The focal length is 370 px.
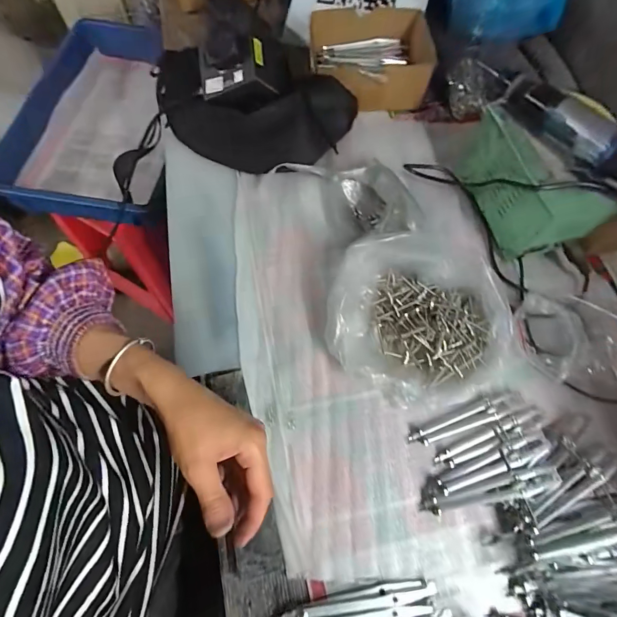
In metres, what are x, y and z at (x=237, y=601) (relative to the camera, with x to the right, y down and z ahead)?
(-0.062, 0.255, 0.322)

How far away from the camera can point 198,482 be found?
0.874ft

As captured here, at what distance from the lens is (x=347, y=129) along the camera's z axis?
484mm

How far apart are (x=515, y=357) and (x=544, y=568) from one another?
192 mm

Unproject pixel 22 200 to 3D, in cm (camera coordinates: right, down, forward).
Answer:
(-46.2, -17.4, 59.9)

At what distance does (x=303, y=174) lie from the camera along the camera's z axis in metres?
0.482

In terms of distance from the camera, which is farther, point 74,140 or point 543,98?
point 74,140

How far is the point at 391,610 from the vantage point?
0.311 m

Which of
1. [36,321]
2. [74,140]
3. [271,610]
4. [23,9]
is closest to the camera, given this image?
[36,321]

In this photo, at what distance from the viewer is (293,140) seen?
1.513ft

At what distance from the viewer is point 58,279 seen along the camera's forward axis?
0.300m

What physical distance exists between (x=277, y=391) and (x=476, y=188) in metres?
0.342

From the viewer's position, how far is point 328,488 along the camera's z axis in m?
0.353

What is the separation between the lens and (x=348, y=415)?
1.235 feet

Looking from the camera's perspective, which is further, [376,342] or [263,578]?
[376,342]

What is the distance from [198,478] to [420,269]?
29.7cm

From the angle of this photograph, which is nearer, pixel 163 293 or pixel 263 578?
pixel 263 578

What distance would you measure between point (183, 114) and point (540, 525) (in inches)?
23.84

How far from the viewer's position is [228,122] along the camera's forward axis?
467mm

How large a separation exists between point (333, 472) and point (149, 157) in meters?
0.625

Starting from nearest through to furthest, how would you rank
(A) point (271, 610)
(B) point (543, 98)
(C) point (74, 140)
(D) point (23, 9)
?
1. (A) point (271, 610)
2. (B) point (543, 98)
3. (C) point (74, 140)
4. (D) point (23, 9)

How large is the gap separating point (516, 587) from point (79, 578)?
1.200ft

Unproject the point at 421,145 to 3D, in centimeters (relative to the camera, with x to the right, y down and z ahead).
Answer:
(14.5, -20.9, 47.5)
